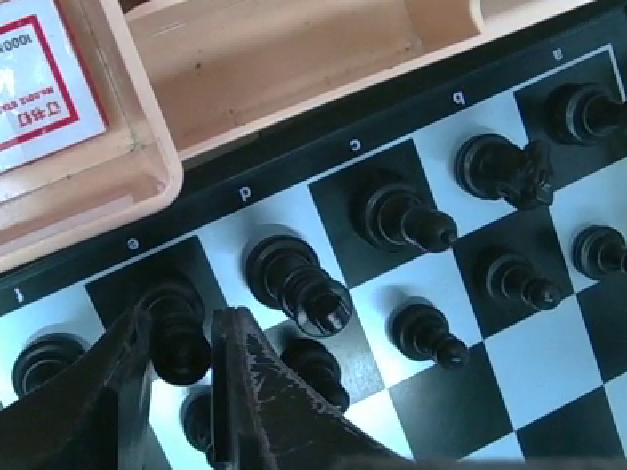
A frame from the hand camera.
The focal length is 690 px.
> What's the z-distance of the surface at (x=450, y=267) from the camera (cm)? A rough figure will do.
About 20 centimetres.
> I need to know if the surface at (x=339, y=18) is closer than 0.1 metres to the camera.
No
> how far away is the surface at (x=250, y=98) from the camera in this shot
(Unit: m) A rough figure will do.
The depth is 0.18 metres.
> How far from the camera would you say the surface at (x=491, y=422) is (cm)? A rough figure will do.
About 21 centimetres from the camera.
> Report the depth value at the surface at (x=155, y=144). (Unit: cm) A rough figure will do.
10 centimetres, roughly.
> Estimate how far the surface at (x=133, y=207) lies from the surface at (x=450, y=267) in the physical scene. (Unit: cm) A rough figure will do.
About 12 centimetres.
